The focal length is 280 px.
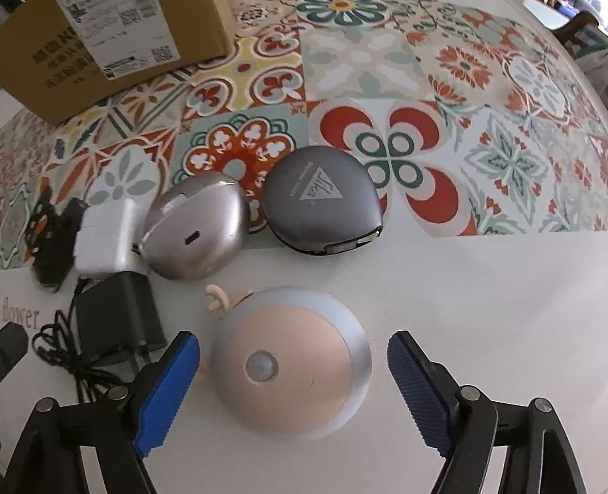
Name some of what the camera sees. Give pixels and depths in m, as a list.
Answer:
- dark grey case [321,205]: 0.124 m
- silver egg-shaped case [196,228]: 0.125 m
- round pink-and-silver dome light [289,348]: 0.103 m

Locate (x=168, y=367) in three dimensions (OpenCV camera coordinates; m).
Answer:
(-0.047, 0.041, 0.084)

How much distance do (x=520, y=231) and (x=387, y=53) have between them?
0.17 meters

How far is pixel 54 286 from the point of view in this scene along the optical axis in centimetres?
15.1

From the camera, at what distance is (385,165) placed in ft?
0.52

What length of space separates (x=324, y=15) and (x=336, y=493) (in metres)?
0.37

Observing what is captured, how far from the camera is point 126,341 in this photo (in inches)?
4.53

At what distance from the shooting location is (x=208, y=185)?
131mm

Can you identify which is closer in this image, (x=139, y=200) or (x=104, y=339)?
(x=104, y=339)

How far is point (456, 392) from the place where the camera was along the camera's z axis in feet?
0.23

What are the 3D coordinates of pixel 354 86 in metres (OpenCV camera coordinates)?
(0.036, -0.113, 0.175)

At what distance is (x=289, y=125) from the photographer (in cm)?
17.0

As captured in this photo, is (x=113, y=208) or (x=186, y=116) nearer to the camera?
(x=113, y=208)

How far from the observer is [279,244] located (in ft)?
0.49

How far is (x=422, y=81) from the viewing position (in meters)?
0.17

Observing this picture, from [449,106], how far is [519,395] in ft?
0.64

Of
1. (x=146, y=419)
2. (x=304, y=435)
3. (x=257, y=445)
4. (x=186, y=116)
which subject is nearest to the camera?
(x=146, y=419)

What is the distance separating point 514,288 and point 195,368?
0.566ft
